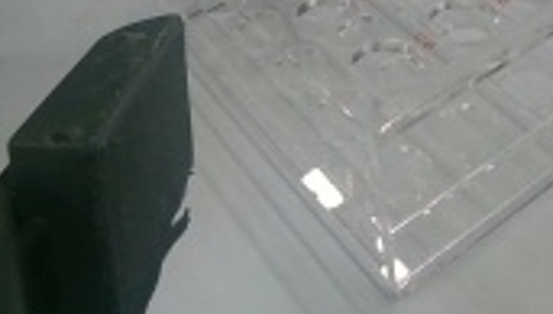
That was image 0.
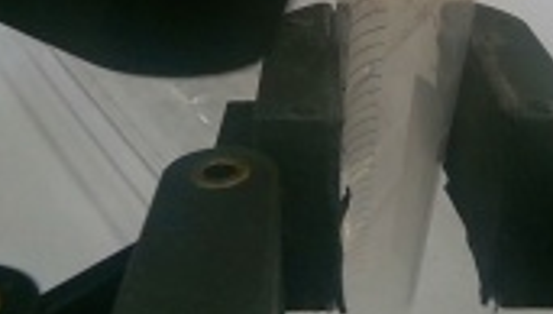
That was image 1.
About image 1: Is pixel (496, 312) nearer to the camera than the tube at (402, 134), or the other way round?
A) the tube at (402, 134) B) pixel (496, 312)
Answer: A
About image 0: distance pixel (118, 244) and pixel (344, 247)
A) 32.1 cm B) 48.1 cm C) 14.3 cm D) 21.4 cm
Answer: C
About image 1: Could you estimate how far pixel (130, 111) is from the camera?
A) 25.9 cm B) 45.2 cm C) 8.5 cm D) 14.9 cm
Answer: A
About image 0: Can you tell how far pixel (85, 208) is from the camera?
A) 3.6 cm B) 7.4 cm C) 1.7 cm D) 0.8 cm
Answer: B
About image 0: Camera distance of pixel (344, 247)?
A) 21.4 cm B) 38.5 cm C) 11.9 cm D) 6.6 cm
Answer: A
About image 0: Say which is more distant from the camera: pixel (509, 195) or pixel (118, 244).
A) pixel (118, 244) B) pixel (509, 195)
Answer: B
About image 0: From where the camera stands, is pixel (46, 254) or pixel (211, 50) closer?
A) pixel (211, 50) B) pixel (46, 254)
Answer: B
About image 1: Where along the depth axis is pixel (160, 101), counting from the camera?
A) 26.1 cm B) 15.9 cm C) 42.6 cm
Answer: A
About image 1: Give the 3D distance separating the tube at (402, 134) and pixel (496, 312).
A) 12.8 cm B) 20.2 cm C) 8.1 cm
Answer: A
